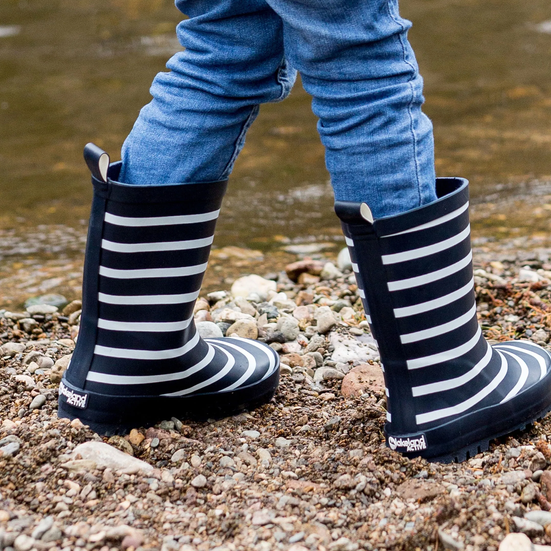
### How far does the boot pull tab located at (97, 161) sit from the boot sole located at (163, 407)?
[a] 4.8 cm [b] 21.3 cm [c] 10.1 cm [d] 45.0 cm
[b] 21.3 cm

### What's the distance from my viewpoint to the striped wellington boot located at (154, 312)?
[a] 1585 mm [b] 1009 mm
[b] 1009 mm

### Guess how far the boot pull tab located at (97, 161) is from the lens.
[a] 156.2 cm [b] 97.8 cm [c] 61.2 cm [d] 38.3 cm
[b] 97.8 cm

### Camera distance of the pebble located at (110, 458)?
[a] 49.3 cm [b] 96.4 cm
[b] 96.4 cm

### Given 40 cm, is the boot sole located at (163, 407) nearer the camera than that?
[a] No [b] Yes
[a] No

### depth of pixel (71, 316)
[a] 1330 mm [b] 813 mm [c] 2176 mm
[a] 1330 mm

